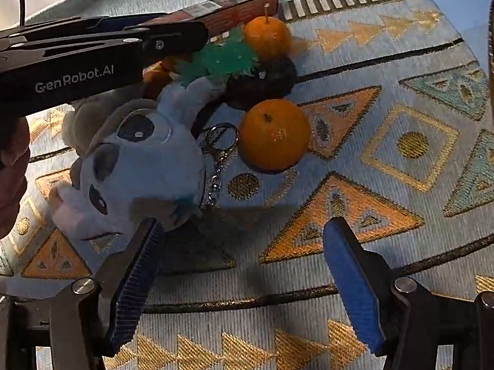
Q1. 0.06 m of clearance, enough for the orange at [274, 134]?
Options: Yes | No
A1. Yes

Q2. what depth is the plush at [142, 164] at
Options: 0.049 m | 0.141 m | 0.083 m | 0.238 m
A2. 0.141 m

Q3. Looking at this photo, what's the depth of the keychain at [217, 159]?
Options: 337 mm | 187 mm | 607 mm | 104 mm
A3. 187 mm

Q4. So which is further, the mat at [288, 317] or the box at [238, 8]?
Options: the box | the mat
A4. the box

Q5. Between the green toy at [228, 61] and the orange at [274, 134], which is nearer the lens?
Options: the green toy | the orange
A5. the orange

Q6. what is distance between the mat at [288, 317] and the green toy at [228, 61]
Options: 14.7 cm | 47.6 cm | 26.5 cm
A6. 14.7 cm

